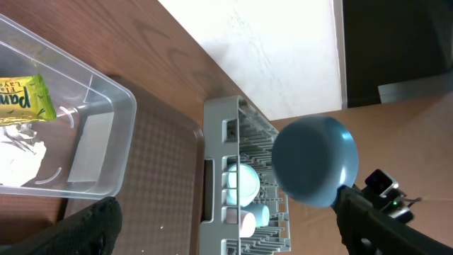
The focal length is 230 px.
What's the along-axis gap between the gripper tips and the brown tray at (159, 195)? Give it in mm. 267
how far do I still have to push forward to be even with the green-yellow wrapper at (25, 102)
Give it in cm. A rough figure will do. 14
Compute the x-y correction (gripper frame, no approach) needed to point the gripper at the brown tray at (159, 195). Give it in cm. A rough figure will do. 13 left / 24 down
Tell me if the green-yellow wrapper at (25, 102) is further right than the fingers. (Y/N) N
